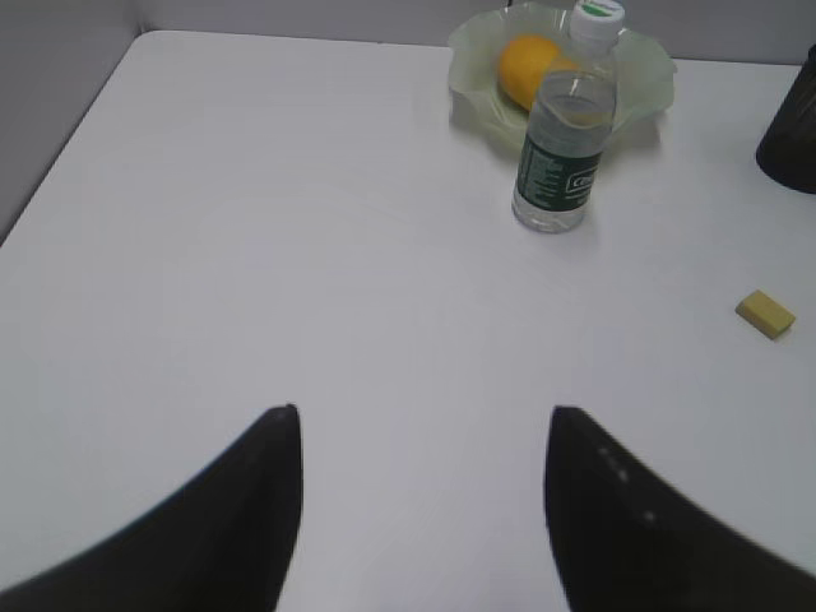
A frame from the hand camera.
You point straight at the bottle cap at pixel 596,22 after moving 110mm right and 84mm up.
To reach the yellow eraser, the hand has to go right.
The bottle cap at pixel 596,22 sits 386mm from the camera.
